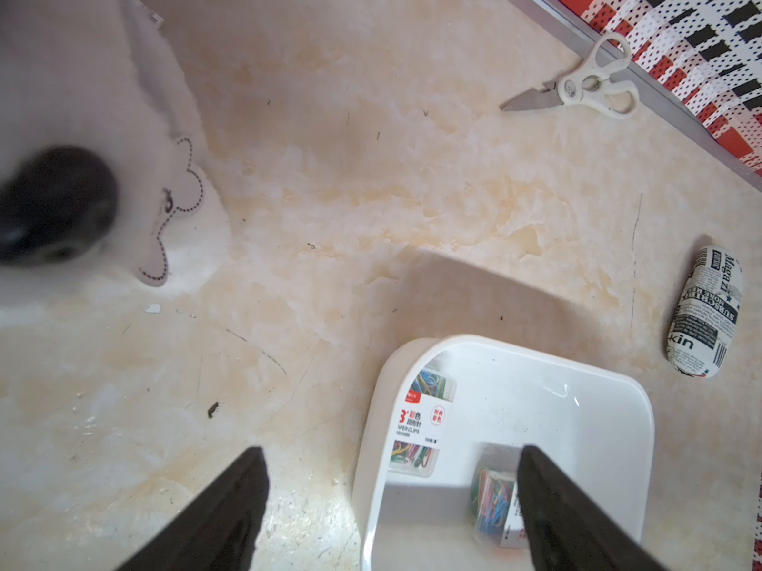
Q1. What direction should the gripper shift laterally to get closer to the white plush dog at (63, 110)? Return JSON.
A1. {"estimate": "left"}

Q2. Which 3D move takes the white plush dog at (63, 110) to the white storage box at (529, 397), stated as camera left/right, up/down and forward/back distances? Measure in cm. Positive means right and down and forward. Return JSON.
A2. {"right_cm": 18, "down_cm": 12, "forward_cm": 25}

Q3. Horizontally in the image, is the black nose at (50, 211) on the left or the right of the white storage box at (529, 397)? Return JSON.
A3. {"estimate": "left"}

